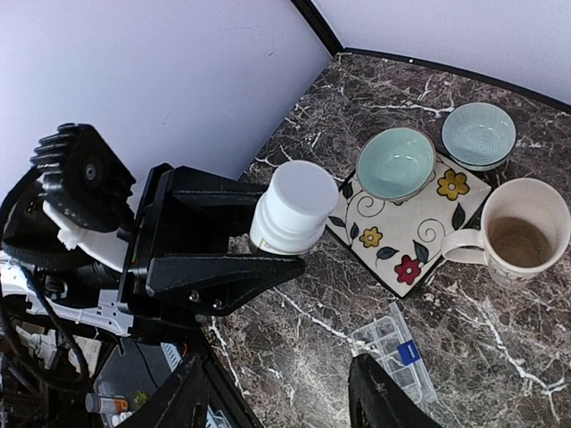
whats the distance gripper tips -> the white bottle at (300, 198)
Options: 0.114 meters | 0.364 meters | 0.064 meters | 0.204 meters
Answer:
0.064 meters
Operator check: the teal bowl at (397, 160) left or right of TCP?
Options: right | left
Answer:
right
Say whether the arm needs to shift left or right to align with the floral square tile at (395, 238).
Options: right | left
Answer:
right
Find the distance between the floral square tile at (395, 238) and the camera.
Options: 0.141 meters | 0.245 meters | 0.734 meters | 0.424 meters
Answer:
0.424 meters
